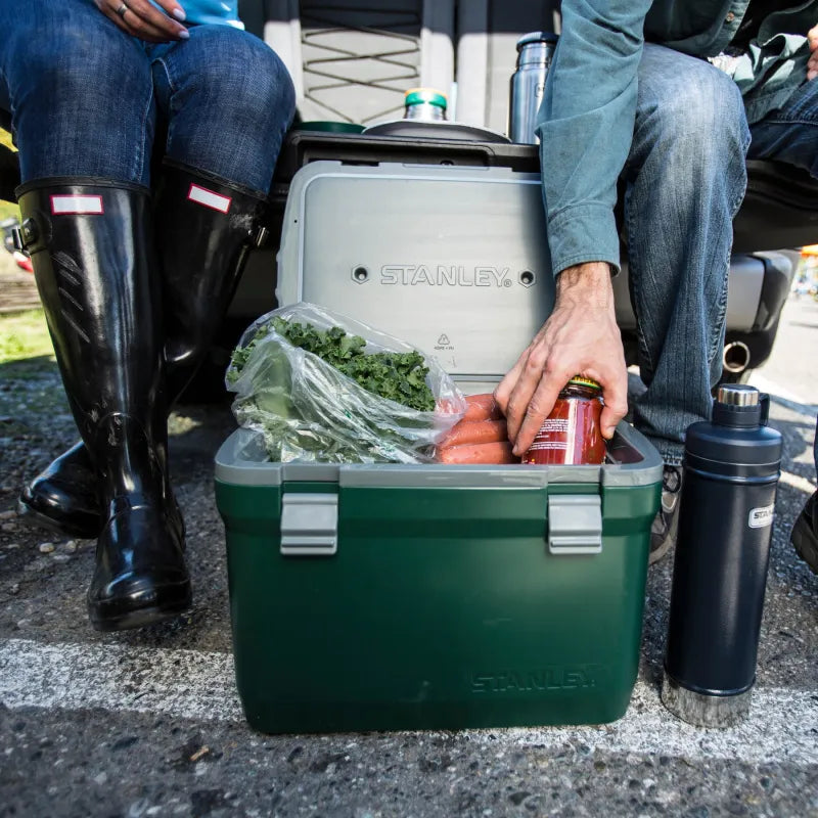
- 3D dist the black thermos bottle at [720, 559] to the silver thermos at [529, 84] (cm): 88.5
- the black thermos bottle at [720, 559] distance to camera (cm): 84.8
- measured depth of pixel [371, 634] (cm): 83.3
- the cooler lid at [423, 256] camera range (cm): 116.5
